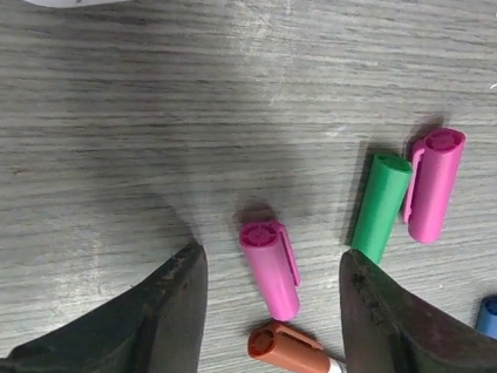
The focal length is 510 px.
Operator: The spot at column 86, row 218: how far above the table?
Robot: 0.0 cm.
